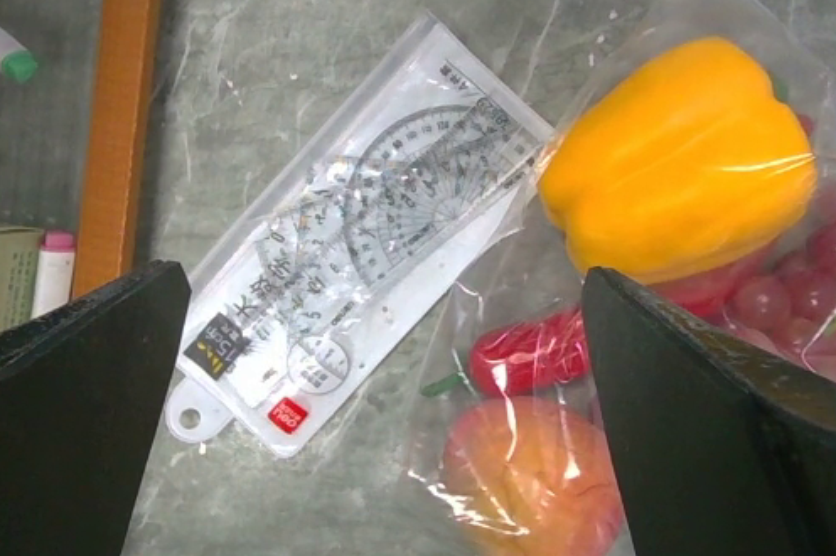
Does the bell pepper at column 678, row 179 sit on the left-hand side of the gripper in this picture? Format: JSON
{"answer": false}

